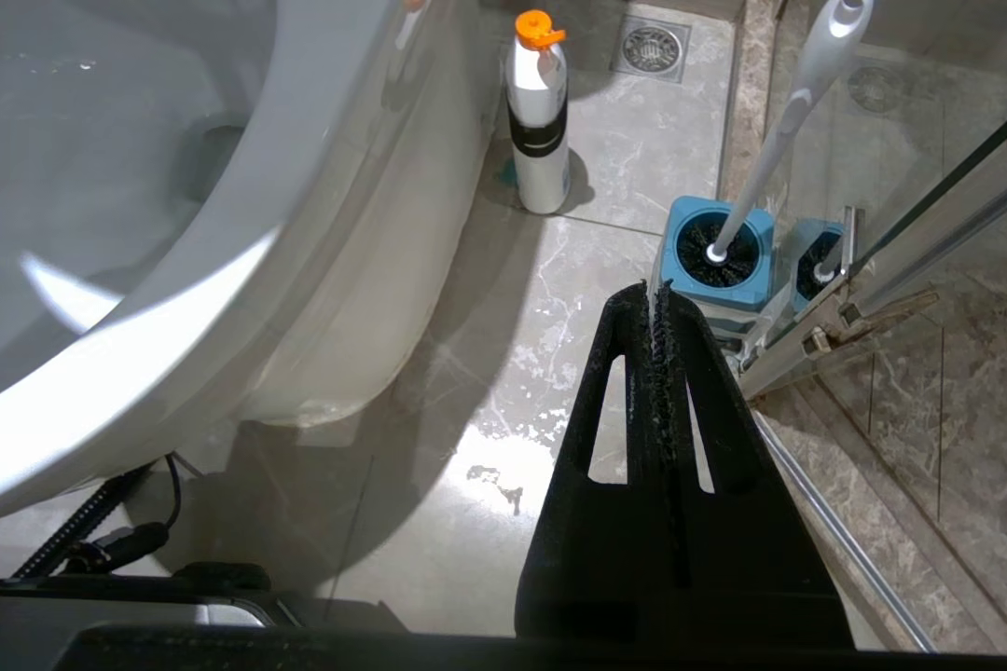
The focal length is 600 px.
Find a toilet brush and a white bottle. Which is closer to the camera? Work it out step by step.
Toilet brush: pixel (785, 130), depth ≈ 39.0 cm
White bottle: pixel (539, 122), depth ≈ 58.5 cm
Compare the depths: 39.0 < 58.5
Closer to the camera: toilet brush
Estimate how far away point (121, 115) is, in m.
0.50
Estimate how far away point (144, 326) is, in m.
0.29
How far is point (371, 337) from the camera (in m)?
0.61
